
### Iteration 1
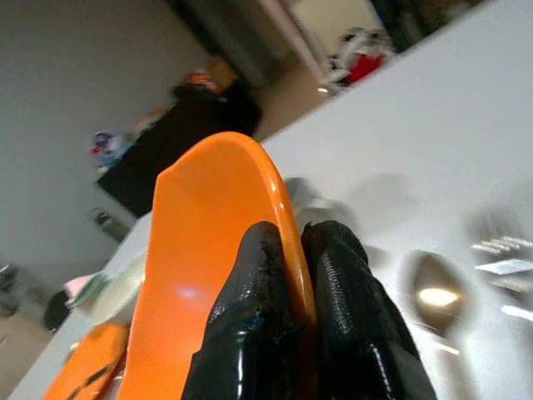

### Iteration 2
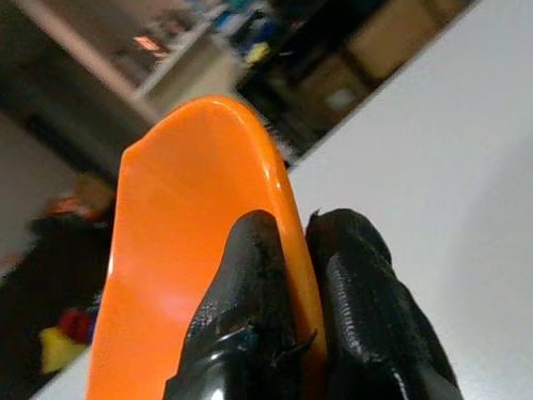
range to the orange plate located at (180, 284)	17 centimeters.
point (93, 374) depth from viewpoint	18 centimeters.
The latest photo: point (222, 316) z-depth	6 centimeters.
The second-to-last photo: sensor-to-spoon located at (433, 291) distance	24 centimeters.
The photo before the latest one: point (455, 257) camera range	24 centimeters.
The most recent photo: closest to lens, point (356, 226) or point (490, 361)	Point (356, 226).
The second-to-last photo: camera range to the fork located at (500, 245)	23 centimeters.
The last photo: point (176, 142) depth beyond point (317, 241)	6 centimeters.
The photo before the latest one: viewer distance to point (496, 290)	21 centimeters.
